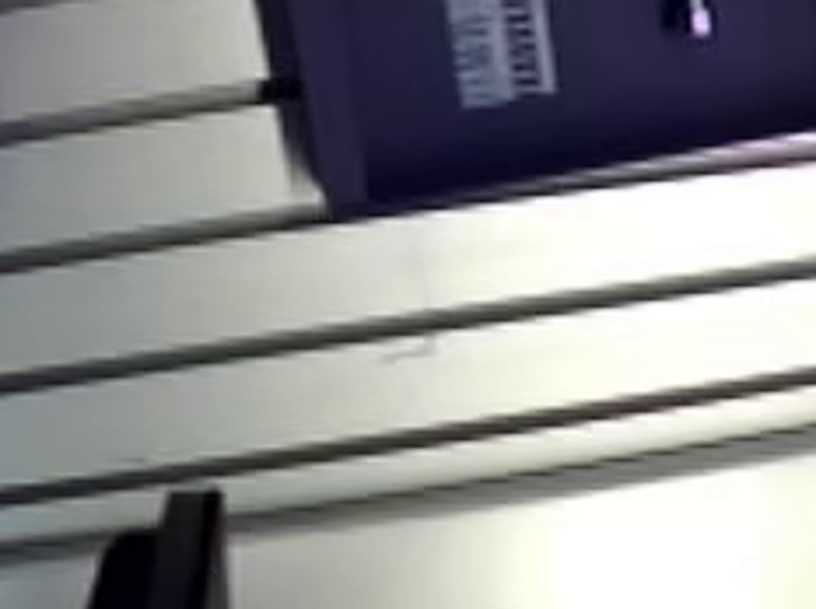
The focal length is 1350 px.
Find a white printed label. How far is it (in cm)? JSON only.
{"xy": [502, 57], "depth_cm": 48.2}
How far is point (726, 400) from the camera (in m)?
0.555
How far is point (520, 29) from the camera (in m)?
0.479
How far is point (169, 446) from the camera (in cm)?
54.2
